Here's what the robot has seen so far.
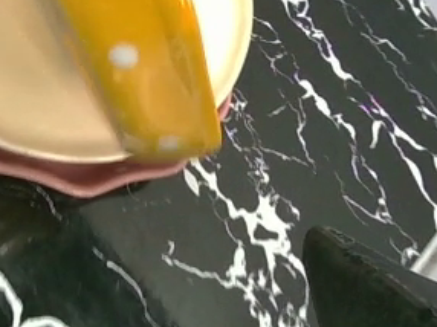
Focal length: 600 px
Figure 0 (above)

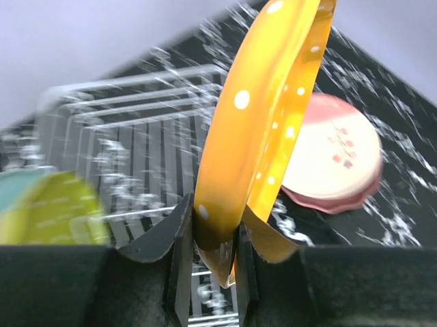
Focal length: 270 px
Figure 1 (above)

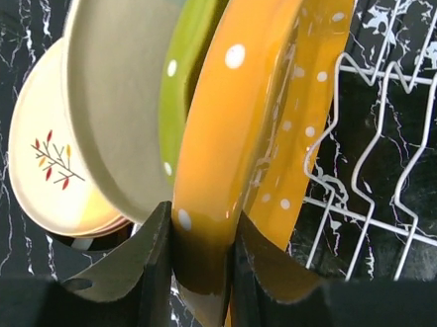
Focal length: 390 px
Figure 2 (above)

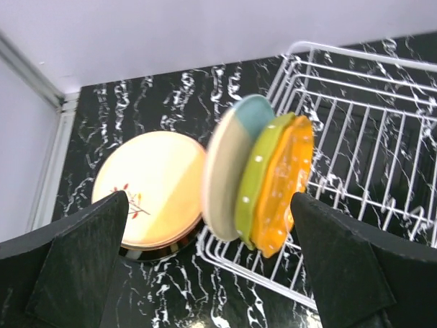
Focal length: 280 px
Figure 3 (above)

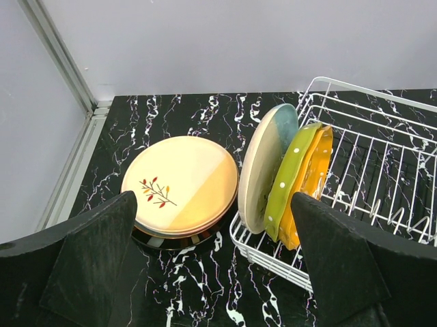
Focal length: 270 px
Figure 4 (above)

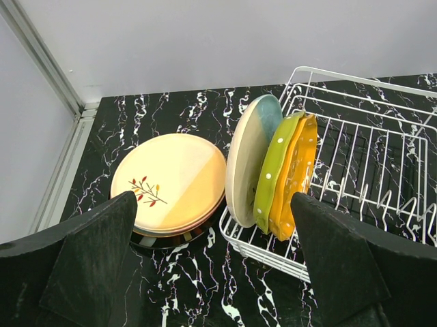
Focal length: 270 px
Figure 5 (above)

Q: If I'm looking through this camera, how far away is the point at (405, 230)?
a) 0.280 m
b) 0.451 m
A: b
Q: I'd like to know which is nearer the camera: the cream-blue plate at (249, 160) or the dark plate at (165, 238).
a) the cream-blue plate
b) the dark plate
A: a
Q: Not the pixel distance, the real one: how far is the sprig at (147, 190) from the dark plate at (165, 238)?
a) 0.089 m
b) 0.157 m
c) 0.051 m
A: a
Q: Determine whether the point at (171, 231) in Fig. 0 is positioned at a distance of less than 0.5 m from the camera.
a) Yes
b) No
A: a
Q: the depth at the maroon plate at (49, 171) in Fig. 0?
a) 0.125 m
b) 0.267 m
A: b
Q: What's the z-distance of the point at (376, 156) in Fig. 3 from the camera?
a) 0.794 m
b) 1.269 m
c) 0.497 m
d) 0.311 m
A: c
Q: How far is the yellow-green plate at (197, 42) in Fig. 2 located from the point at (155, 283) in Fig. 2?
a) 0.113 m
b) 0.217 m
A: a
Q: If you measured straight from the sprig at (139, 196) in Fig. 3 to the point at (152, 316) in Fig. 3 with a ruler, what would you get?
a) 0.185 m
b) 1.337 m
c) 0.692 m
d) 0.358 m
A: a
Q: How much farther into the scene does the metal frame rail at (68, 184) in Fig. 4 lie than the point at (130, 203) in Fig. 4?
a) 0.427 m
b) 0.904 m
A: a
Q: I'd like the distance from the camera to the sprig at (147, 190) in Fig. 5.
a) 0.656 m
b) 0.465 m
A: b
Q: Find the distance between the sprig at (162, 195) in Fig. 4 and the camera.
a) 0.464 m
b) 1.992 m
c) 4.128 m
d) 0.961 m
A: a
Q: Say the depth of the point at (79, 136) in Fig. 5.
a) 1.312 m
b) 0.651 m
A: b
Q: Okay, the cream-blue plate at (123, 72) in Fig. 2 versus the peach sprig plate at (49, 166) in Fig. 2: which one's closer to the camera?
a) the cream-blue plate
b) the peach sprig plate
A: a
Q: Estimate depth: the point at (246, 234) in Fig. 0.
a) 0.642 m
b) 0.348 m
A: b
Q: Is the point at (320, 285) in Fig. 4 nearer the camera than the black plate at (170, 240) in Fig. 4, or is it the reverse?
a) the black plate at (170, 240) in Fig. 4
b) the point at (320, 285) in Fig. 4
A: b
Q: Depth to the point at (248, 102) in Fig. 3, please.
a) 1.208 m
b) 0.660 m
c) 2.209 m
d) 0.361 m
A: d
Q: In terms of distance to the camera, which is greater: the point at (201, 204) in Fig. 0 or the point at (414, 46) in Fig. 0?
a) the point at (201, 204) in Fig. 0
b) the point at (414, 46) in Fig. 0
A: b
